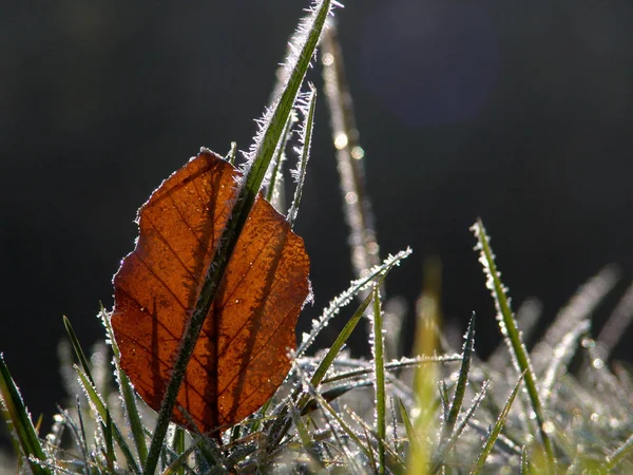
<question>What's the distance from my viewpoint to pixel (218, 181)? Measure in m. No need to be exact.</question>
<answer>0.20m</answer>
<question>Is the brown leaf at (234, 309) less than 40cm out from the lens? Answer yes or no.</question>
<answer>Yes</answer>
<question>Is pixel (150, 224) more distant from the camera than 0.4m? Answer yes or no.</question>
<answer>No</answer>
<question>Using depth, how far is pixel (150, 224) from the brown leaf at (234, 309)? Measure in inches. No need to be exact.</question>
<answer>1in</answer>
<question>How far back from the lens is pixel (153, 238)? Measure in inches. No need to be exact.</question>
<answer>8in</answer>
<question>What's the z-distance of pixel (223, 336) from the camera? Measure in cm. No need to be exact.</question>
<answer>21cm</answer>
